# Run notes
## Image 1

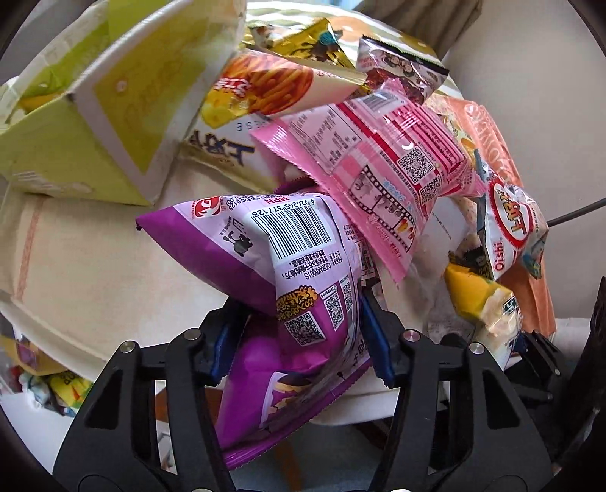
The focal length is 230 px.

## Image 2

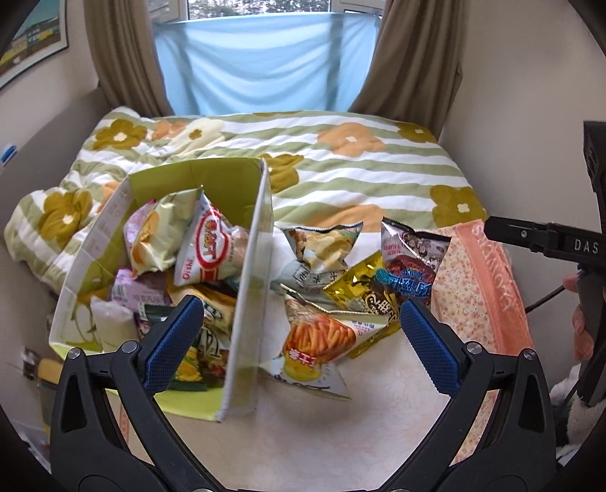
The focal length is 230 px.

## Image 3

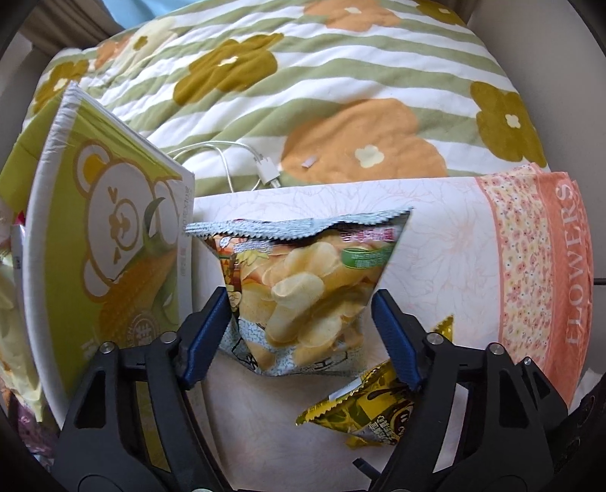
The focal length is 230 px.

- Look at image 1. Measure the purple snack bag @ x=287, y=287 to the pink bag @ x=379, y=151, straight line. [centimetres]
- 10.3 cm
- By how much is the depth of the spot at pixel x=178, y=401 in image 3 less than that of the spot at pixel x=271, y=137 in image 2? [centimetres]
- 97.2 cm
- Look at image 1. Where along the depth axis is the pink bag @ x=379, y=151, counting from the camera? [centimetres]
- 13.2 cm
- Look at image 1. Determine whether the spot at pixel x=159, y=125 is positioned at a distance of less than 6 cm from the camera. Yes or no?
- No
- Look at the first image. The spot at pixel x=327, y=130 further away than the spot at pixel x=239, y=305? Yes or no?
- Yes
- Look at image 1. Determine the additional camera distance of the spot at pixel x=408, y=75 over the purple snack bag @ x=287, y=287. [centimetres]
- 13.5 cm
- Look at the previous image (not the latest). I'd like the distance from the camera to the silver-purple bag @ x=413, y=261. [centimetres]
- 30.9 cm
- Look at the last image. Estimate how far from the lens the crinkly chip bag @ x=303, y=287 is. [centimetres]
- 9.7 cm
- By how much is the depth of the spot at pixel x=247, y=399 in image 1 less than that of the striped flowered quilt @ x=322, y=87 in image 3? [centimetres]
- 32.3 cm
